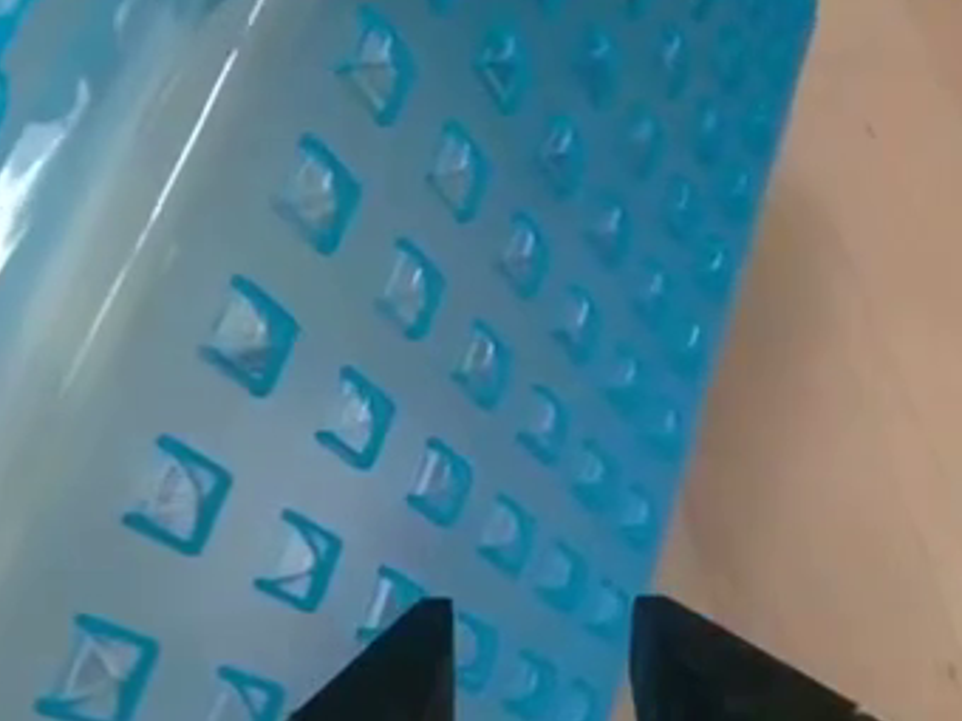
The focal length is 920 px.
vertical aim offset for the blue lid at <306, 405>, gripper frame: Up: 27 millimetres
required lateral move for the blue lid at <306, 405>: Left
fingertips to the blue lid at <306, 405> along approach axis: 12 millimetres
